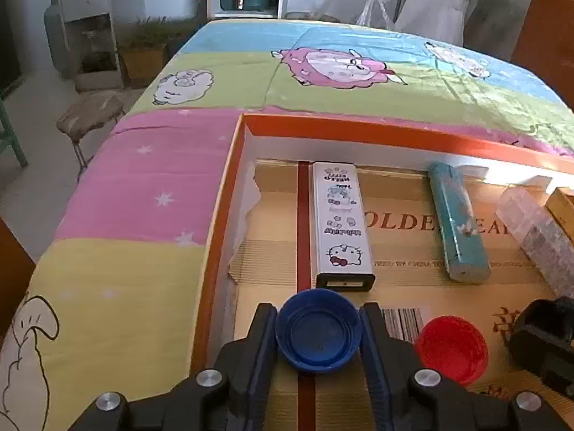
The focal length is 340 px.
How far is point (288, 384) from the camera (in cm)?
11.4
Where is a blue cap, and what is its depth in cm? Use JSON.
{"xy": [318, 324], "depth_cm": 12.2}
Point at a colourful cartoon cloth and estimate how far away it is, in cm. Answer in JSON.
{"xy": [106, 314], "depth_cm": 12.5}
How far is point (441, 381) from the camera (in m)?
0.075
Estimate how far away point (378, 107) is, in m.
0.270
